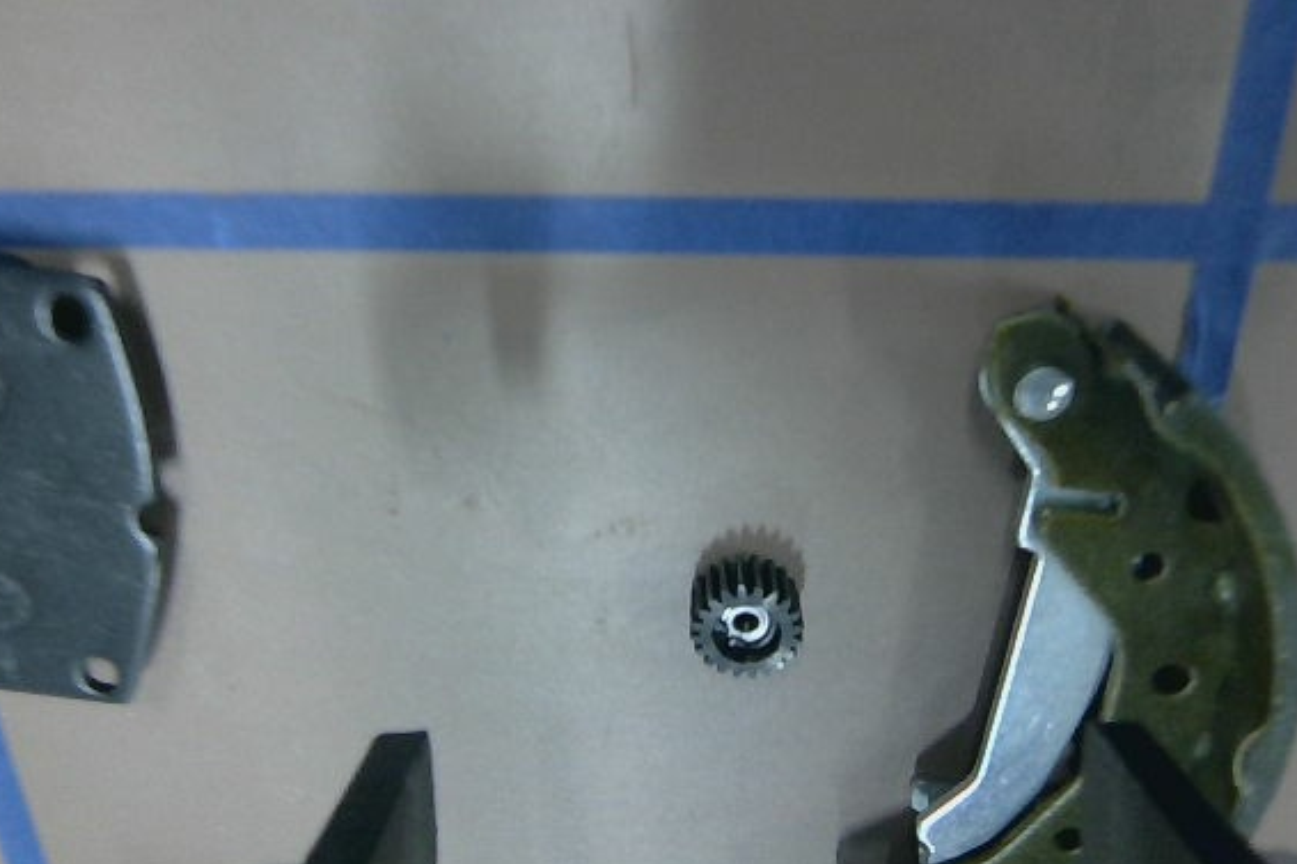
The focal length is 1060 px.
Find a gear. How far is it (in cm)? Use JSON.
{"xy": [745, 615], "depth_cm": 20.5}
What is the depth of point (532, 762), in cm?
22.8
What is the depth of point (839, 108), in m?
0.17
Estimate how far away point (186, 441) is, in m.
0.20
